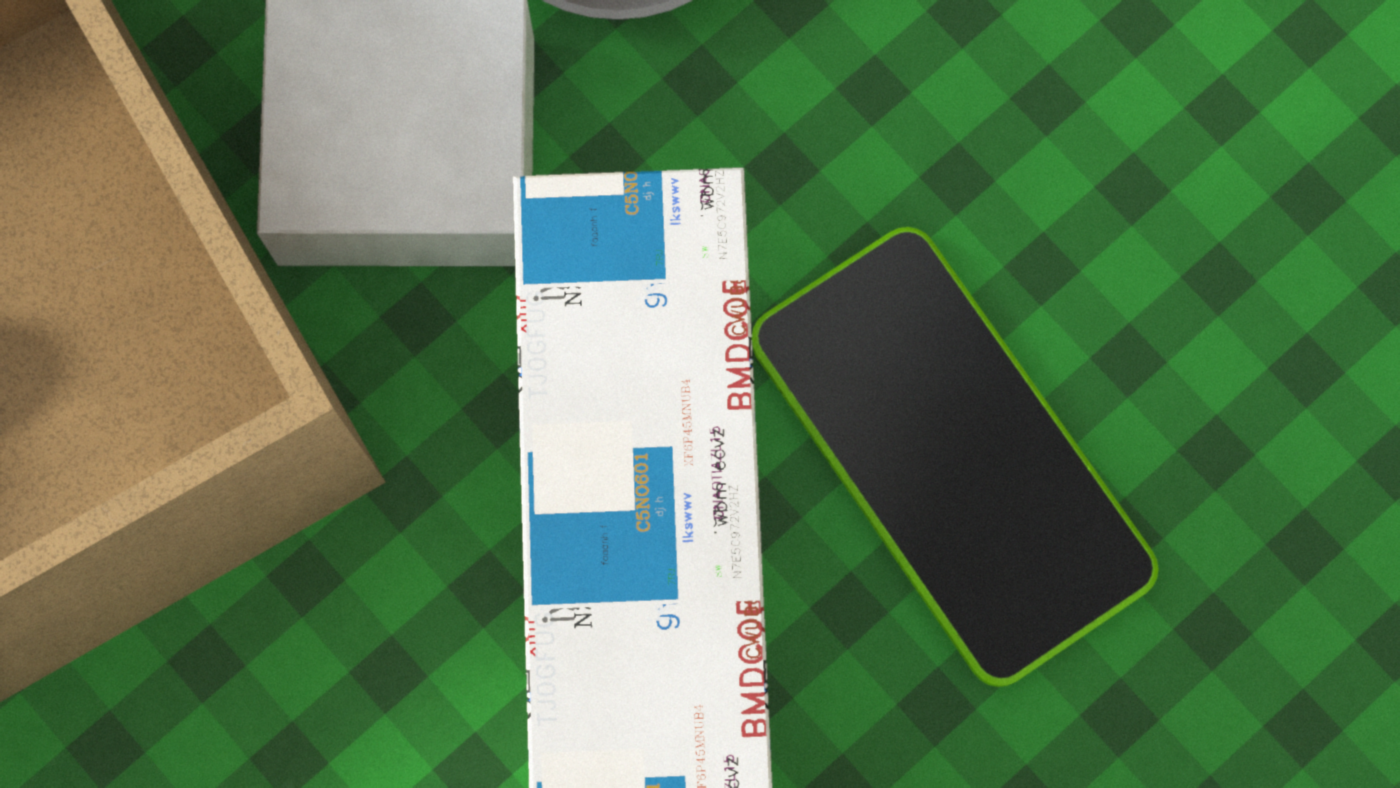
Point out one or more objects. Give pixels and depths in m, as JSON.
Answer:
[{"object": "box", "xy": [394, 131], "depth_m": 0.787}]

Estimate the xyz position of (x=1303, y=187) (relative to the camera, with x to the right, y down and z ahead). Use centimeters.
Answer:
(19.8, -6.8, 82.7)

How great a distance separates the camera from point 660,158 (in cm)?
82.9

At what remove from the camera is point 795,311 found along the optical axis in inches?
31.89

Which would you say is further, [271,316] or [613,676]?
[271,316]

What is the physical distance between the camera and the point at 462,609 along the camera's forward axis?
79.8 centimetres

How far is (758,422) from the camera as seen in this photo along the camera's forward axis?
811 millimetres

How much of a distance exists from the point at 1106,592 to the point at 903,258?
125 millimetres

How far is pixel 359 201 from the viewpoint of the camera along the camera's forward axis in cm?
78.3

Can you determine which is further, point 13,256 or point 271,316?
point 13,256

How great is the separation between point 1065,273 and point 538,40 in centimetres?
19.0

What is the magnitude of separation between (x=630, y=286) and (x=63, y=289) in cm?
27.6

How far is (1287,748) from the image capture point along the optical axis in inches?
31.11

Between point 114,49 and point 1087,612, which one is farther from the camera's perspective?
point 1087,612

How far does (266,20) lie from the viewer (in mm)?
795

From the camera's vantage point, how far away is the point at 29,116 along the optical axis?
82.8cm

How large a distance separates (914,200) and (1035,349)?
0.207 feet

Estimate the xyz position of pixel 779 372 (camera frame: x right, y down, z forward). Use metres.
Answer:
(0.025, -0.007, 0.806)
